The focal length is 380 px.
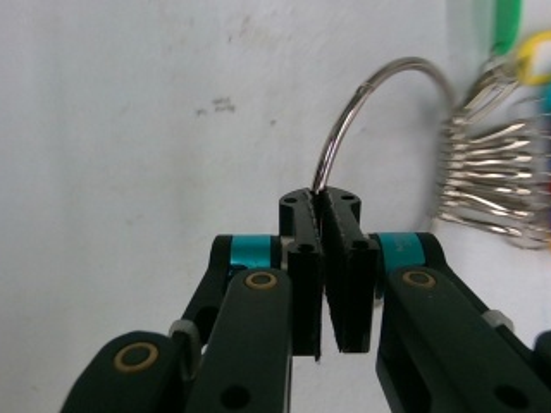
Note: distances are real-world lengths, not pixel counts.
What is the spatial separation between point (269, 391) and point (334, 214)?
5.6cm

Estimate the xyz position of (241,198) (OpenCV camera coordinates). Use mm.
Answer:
(-14, -3, 154)

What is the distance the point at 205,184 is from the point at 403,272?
0.099 metres

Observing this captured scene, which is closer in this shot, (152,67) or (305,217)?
(305,217)

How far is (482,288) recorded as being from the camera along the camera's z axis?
0.167 metres

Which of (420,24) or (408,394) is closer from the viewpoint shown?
(408,394)

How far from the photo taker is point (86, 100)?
0.147 metres

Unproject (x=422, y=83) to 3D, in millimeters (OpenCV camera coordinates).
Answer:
(63, -52, 159)

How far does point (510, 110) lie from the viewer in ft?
0.534

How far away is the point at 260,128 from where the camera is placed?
0.503 feet

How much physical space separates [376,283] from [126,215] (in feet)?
0.357

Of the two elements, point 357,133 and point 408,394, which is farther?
point 357,133

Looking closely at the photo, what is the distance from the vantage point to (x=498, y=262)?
16.6 cm

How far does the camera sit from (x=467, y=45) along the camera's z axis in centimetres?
16.0

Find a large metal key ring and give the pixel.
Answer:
(357, 104)

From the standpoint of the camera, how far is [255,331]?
57mm

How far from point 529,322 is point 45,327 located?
209 mm

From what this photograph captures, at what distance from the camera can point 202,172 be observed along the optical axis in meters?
0.152
